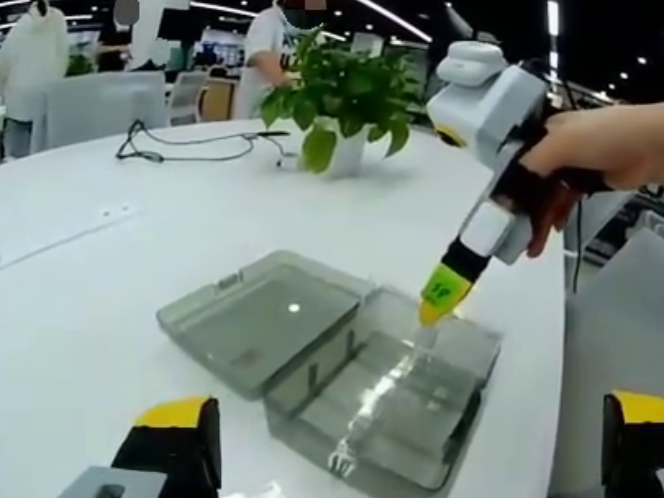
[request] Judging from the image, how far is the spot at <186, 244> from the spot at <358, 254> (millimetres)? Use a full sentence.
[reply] The vector from the spot at <186, 244> to the spot at <358, 254> has a length of 219 mm.
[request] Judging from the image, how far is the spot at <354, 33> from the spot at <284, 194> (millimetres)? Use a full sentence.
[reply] The vector from the spot at <354, 33> to the spot at <284, 194> has a length of 5321 mm.
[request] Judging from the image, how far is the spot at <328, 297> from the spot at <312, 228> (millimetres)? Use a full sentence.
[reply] The vector from the spot at <328, 297> to the spot at <312, 228> has a length of 196 mm.
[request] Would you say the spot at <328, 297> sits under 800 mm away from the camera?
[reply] Yes.
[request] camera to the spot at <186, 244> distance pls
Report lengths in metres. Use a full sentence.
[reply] In this image, the depth of the spot at <186, 244> is roughly 0.402 m.
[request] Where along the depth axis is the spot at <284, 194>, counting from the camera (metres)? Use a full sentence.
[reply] From the lens, the spot at <284, 194> is about 0.599 m away.
